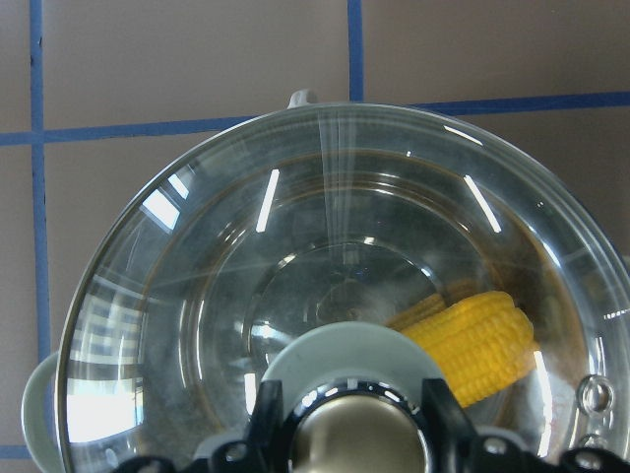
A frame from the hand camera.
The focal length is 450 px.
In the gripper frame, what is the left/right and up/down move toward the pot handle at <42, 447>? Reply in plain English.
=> 5.6 inches left and 1.8 inches down in the end effector's frame.
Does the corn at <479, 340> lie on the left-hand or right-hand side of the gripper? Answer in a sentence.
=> I'm going with right.
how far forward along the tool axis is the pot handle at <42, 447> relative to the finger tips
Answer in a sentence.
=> I'd say 2.0 inches.
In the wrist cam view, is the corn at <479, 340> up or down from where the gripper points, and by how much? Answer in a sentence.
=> Nudge it 0.1 inches up.
